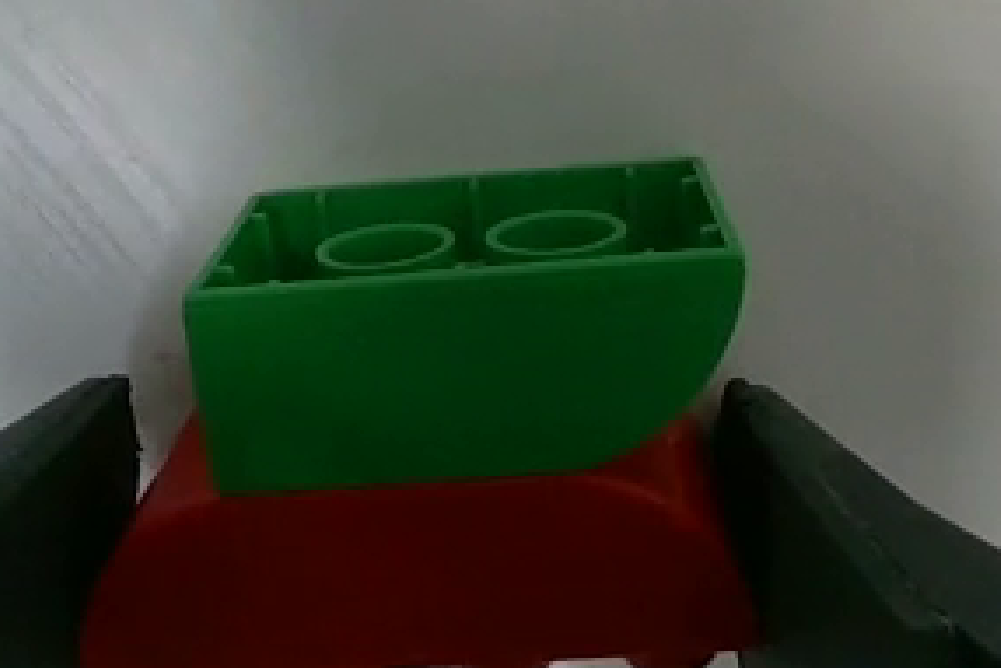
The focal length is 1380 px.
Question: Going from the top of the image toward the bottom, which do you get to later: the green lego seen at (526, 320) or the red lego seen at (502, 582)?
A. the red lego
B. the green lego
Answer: A.

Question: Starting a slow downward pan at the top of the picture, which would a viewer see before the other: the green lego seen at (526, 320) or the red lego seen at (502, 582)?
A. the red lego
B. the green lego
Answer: B.

